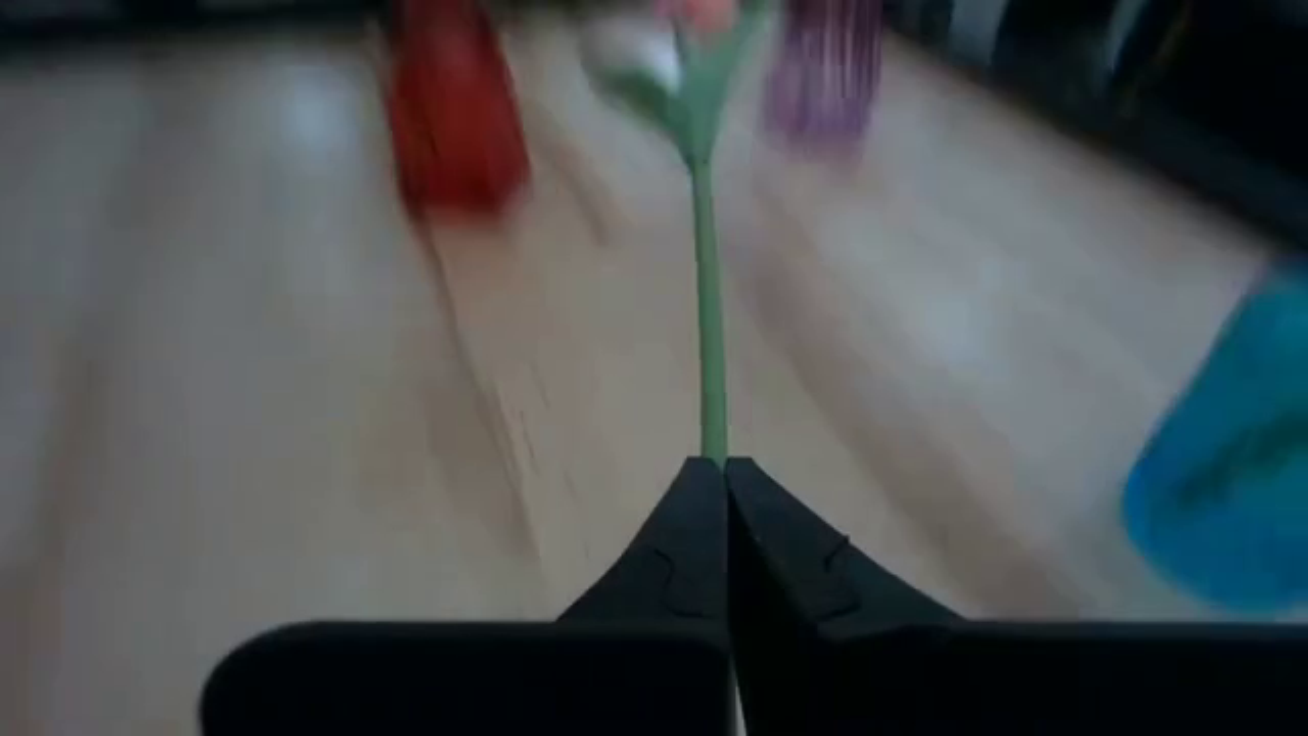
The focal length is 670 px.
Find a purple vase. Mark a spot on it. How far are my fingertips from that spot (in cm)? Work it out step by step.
Where the fingertips would meet: pixel (725, 484), depth ≈ 10.9 cm
Purple vase: pixel (824, 72), depth ≈ 36.5 cm
Ahead = object depth - fingertip depth = 36.5 - 10.9 = 25.6 cm
Right of the fingertips ≈ 8.0 cm
Down from the fingertips ≈ -18.4 cm
Total distance = √(ahead² + right² + down²) = √(25.6² + 8.0² + (-18.4)²) = 32.5 cm
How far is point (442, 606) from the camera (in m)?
0.183
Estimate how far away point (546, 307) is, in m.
0.272
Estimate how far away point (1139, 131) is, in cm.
38.3
